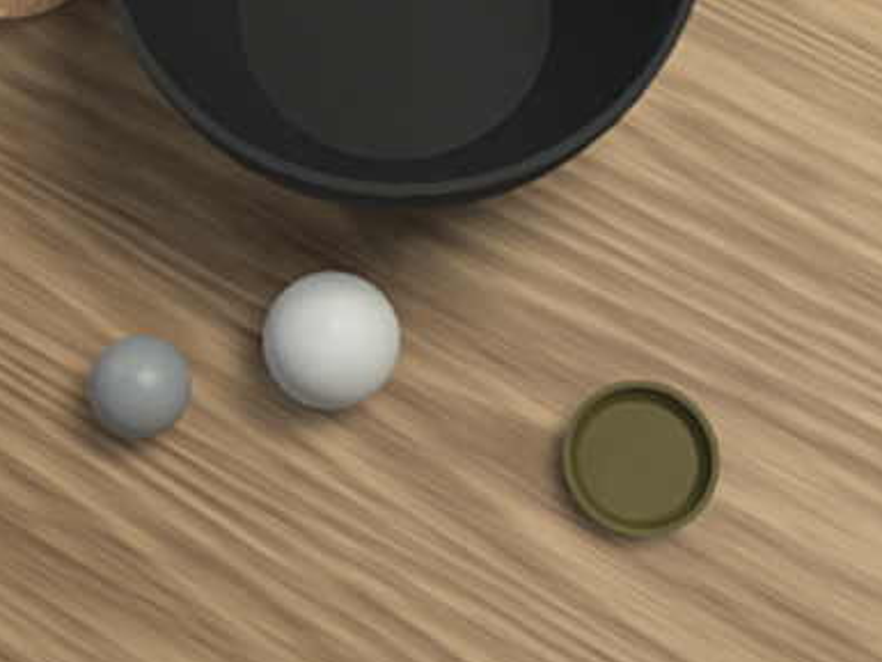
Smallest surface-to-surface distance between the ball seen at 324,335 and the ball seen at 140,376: 32 mm
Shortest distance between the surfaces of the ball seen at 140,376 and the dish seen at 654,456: 156 mm
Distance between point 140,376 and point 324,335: 77 mm
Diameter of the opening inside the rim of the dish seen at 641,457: 59 mm
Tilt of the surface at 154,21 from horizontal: 70°
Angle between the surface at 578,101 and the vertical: 30°
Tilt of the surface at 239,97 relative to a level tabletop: 54°
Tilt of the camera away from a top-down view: 13°
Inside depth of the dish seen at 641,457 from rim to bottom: 9 mm
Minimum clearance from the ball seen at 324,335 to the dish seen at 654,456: 77 mm
